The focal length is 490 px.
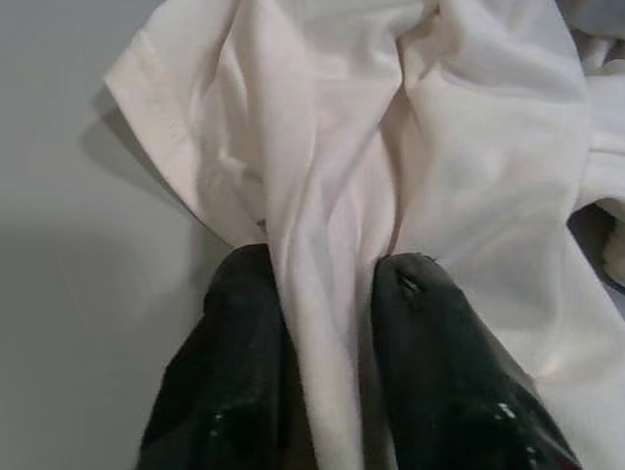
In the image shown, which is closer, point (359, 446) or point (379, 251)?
point (359, 446)

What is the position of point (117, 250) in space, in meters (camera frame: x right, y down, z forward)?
(-0.039, 0.003, 0.098)

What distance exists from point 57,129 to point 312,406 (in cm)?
8.1

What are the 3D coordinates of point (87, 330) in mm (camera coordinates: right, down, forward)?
(-41, 17, 87)

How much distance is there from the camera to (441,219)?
0.360 feet

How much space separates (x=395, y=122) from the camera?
124mm

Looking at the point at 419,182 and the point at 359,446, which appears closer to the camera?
the point at 359,446

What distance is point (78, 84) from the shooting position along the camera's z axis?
4.38 inches

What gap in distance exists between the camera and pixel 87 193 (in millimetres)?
100

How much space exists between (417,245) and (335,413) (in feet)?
0.165

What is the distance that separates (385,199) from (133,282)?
0.194 ft

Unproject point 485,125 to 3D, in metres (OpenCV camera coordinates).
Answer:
(0.038, -0.024, 0.109)

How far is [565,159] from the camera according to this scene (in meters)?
0.106

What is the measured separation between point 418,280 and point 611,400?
0.160 feet

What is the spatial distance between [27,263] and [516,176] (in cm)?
10.0

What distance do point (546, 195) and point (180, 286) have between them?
78 millimetres

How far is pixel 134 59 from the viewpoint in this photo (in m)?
0.109

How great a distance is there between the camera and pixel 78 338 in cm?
8.6

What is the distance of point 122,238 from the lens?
99 mm

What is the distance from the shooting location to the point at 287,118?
99 millimetres

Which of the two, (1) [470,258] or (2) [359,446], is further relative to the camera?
(1) [470,258]
